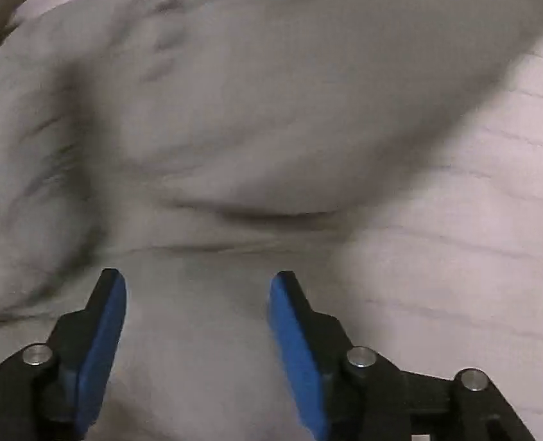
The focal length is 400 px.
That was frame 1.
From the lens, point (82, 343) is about 8.0 centimeters away.
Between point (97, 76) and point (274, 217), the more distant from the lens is point (97, 76).
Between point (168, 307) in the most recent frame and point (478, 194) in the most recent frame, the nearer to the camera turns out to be point (168, 307) in the most recent frame.
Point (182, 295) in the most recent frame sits 14.5 centimeters from the camera.
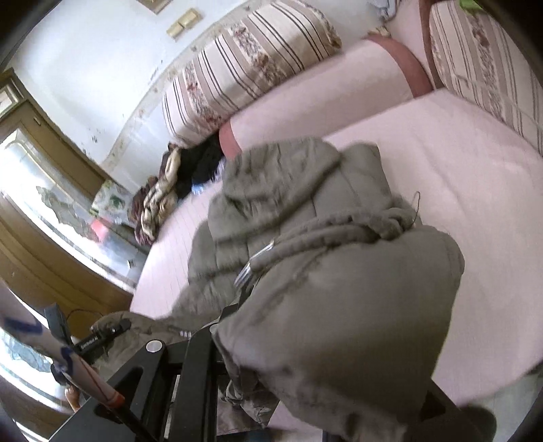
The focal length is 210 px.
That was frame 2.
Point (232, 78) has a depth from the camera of 55.7 centimeters.
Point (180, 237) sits 74.4 centimeters from the camera.
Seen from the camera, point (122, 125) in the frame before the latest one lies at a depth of 17.5 centimeters.
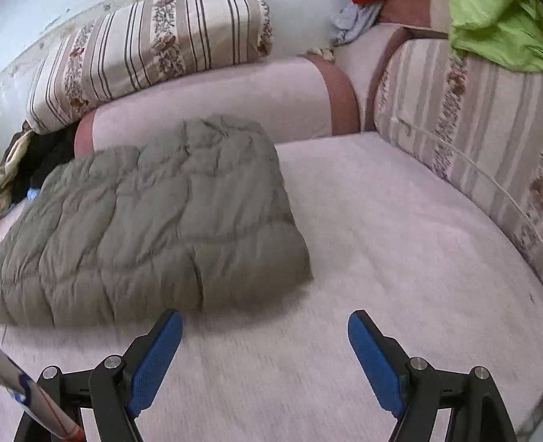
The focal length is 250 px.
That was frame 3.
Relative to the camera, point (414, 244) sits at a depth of 30.6 centimeters.
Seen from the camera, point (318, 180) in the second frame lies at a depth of 32.3 centimeters.
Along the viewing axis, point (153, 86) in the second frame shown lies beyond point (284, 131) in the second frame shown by 11.6 centimeters.
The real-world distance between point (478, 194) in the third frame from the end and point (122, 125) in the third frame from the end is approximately 17.7 centimeters.
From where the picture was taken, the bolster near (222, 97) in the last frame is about 53.8 centimeters away.
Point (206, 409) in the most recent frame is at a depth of 16.7 centimeters.
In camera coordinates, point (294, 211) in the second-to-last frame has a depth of 33.3 centimeters.
